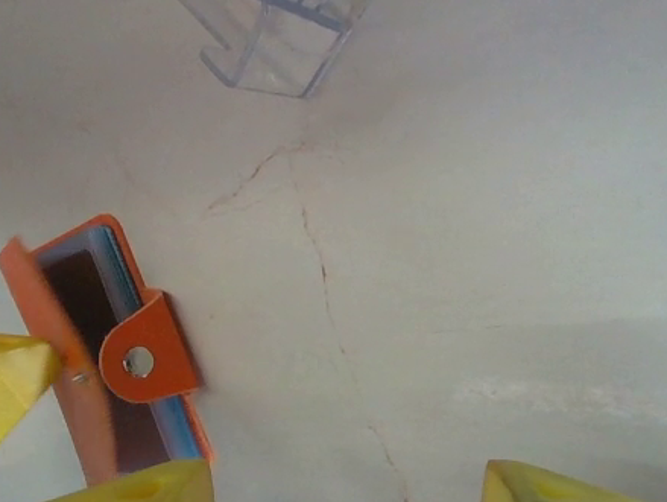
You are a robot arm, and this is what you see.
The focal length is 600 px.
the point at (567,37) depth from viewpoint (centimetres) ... 11.7
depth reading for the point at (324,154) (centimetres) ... 15.6
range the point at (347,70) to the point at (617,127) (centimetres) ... 6.3
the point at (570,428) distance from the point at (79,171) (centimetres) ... 18.2
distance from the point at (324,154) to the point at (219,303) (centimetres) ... 6.6
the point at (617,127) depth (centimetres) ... 11.6
